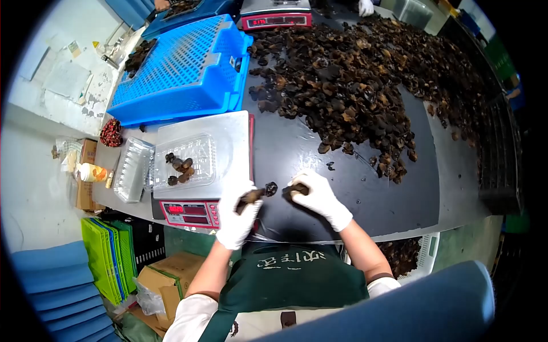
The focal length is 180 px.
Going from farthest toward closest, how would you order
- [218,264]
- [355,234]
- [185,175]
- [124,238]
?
[124,238], [185,175], [355,234], [218,264]

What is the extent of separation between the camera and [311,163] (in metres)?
0.48

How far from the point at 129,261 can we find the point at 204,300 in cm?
115.1

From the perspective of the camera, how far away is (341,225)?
0.35m

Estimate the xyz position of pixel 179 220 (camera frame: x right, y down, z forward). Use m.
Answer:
(-0.267, 0.142, 0.470)

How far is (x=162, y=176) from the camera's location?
1.402ft

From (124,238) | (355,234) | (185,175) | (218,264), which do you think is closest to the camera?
(218,264)

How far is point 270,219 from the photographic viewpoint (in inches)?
18.82

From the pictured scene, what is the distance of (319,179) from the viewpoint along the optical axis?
0.39 meters

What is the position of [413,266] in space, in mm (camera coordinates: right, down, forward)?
(886, 562, 666)

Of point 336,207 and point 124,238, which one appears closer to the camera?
point 336,207

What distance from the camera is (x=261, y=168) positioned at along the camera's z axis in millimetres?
506

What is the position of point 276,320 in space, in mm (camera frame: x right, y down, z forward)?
(14, 215, 189)

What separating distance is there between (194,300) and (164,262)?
0.99 m

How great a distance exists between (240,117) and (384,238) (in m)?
0.56

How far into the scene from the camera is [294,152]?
494 mm

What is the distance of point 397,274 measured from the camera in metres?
0.66

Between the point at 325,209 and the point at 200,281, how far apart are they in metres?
0.32

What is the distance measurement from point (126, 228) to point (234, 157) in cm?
121.7

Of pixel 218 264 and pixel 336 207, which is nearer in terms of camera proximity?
pixel 218 264

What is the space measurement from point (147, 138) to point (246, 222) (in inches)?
22.93

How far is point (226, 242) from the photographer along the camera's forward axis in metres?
0.31

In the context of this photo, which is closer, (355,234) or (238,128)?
(355,234)
